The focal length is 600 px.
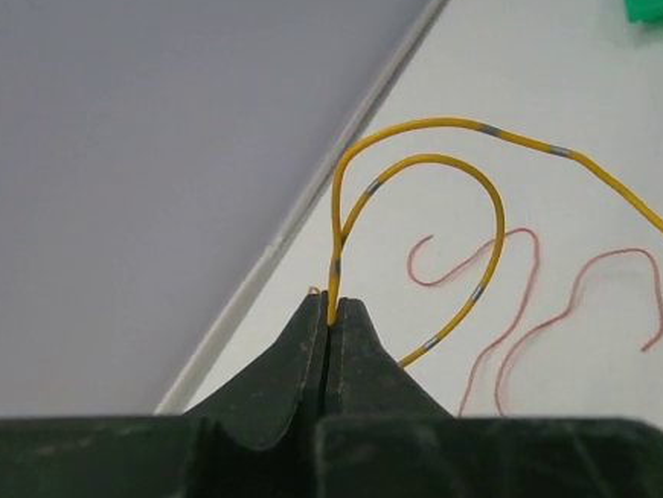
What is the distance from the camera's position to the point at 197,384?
0.632 meters

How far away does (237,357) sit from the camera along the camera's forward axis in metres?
0.613

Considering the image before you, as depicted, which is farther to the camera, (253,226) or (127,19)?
(253,226)

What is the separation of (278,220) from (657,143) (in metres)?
0.408

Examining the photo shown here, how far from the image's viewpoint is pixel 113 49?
54.4 centimetres

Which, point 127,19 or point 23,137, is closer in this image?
point 23,137

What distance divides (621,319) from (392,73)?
46.3 cm

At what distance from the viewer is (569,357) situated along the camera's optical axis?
1.332 ft

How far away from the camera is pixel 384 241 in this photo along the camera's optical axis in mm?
582

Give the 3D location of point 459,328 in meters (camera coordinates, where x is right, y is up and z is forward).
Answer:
(0.103, -0.063, 0.474)

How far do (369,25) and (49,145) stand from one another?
0.412m

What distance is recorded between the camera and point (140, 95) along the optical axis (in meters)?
0.569

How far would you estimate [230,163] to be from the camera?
649 mm

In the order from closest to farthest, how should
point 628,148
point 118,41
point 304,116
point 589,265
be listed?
1. point 589,265
2. point 628,148
3. point 118,41
4. point 304,116

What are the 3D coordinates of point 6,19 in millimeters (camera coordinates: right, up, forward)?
(-260, 185, 484)

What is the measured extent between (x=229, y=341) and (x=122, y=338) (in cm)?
10.6

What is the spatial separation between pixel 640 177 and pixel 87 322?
506 millimetres

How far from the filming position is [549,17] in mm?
632

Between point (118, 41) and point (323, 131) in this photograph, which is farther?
point (323, 131)

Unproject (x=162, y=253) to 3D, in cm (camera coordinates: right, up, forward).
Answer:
(-17.2, -0.4, 61.5)

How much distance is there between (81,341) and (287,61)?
366 mm

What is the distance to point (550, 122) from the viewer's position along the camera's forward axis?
1.778 feet

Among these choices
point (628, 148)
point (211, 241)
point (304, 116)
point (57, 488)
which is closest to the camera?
point (57, 488)
